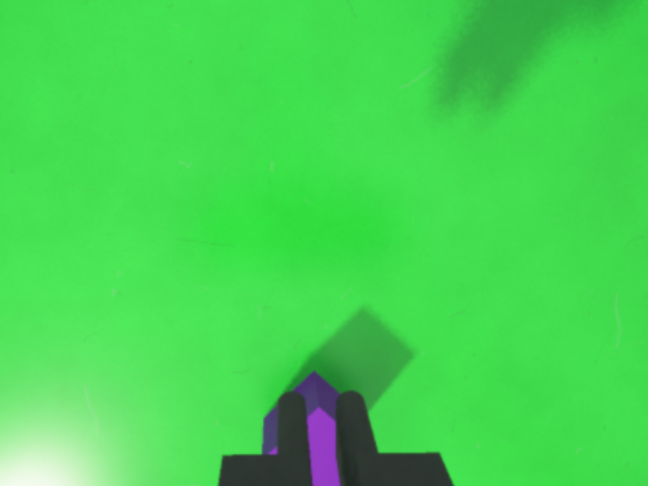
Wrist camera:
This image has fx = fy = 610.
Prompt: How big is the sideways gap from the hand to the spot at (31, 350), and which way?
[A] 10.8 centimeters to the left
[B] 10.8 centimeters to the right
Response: A

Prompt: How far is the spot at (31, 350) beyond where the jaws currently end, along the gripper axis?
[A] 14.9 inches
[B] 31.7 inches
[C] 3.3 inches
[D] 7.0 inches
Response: C

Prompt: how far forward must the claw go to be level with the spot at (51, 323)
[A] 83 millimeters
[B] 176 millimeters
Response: A

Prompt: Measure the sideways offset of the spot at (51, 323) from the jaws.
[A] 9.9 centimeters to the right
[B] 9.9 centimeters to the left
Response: B

